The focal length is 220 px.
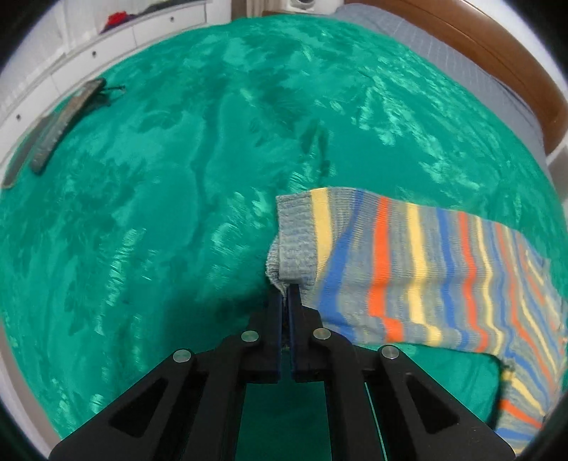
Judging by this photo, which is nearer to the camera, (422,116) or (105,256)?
(105,256)

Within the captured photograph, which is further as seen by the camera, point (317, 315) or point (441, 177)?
point (441, 177)

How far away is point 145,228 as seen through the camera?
11.1cm

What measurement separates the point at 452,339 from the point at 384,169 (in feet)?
0.43

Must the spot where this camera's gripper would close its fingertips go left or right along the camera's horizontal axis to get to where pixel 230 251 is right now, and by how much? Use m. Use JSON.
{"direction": "left", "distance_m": 0.026}

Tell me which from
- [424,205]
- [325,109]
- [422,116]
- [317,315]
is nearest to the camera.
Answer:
[317,315]

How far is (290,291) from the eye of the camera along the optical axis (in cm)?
10.1

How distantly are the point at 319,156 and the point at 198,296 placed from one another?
0.384ft

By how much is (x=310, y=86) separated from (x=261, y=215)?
0.517 ft

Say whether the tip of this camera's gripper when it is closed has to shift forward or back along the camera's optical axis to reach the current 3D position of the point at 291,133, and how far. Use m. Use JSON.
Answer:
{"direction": "forward", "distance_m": 0.022}

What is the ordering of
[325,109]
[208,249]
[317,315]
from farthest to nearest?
[325,109] > [208,249] > [317,315]

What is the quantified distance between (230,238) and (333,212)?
0.198ft

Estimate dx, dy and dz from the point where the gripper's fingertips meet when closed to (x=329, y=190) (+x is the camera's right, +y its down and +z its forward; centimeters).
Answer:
(3.1, -6.2, 0.1)

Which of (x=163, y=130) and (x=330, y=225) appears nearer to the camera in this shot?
(x=330, y=225)

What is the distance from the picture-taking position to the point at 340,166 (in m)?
0.14

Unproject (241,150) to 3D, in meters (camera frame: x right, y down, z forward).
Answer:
(-0.027, -0.059, 0.141)

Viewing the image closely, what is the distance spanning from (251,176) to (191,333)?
3.79 inches

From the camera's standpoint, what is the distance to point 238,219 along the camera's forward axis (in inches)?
4.69

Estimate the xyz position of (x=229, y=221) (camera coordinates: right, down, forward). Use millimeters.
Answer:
(-28, -8, 118)

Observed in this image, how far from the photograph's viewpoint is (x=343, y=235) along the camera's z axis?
0.396ft

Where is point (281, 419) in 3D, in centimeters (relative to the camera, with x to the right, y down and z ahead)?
(0.0, 8.9, 7.8)

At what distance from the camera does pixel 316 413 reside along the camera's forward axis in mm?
80

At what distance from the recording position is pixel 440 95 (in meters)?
0.28

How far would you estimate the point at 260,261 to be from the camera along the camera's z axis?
111 millimetres

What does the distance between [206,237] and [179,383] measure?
0.08 m

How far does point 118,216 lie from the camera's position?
111 millimetres

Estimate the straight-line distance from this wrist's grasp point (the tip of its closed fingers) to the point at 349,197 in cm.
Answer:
7.3
